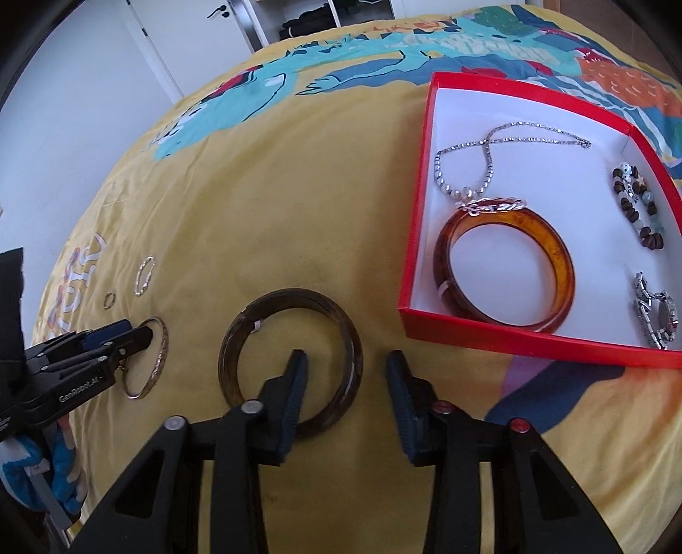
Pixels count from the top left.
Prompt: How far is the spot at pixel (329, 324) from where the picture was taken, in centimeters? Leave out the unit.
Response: 12.4

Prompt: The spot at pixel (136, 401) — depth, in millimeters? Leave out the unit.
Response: 134

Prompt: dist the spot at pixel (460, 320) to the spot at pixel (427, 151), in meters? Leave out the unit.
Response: 0.094

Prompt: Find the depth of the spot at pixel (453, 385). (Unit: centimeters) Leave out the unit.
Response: 9.5

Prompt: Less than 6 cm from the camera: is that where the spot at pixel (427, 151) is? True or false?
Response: false

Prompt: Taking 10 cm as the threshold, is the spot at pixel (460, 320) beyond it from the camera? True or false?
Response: false

